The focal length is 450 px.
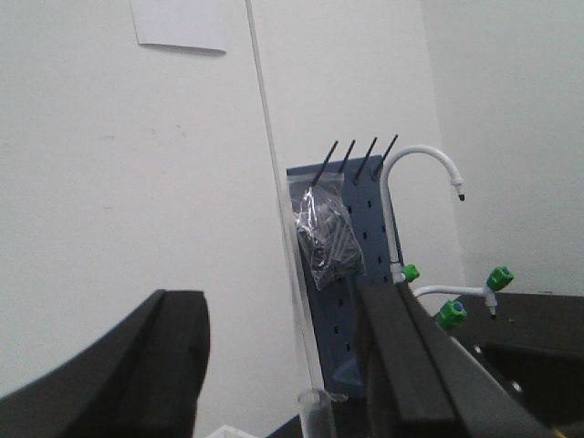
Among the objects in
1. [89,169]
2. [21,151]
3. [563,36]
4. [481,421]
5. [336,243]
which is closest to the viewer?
[481,421]

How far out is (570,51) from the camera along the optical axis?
1.310 metres

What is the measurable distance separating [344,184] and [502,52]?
72.1 cm

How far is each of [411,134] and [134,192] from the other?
974mm

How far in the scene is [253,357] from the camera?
0.960 m

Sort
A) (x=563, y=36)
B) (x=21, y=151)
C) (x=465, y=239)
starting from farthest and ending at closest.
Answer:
1. (x=465, y=239)
2. (x=563, y=36)
3. (x=21, y=151)

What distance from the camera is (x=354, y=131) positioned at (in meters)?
1.262

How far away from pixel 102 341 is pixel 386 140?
52.86 inches

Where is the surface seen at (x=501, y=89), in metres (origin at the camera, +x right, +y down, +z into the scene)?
(0.685, -0.357, 1.449)

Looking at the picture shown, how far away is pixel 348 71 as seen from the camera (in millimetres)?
1265

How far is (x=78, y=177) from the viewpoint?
2.417 ft

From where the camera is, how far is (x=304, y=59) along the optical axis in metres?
1.142

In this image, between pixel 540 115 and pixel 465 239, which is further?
pixel 465 239

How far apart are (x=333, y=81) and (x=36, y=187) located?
0.790 m

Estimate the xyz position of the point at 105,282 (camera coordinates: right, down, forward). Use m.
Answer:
(-0.298, 0.134, 0.753)

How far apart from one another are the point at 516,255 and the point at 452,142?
1.432 ft

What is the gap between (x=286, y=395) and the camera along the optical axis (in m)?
1.019

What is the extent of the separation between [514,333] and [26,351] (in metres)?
1.147

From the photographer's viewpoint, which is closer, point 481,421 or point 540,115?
point 481,421

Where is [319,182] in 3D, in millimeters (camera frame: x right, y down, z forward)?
(84, -48, 1088)

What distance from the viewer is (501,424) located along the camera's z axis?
2.66 inches

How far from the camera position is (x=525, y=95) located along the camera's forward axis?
1.409m

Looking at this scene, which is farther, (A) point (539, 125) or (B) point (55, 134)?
(A) point (539, 125)
